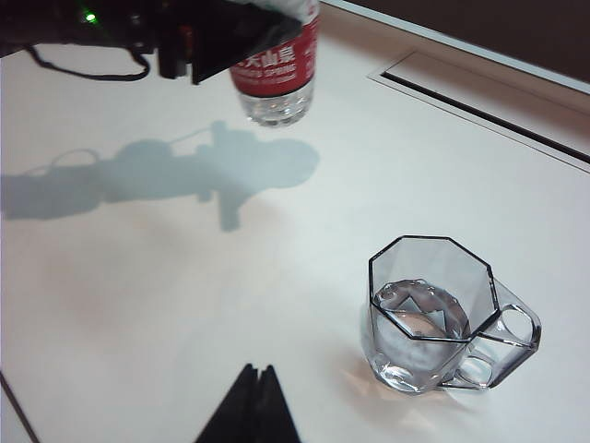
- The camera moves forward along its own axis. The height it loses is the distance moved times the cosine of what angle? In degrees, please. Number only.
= 41
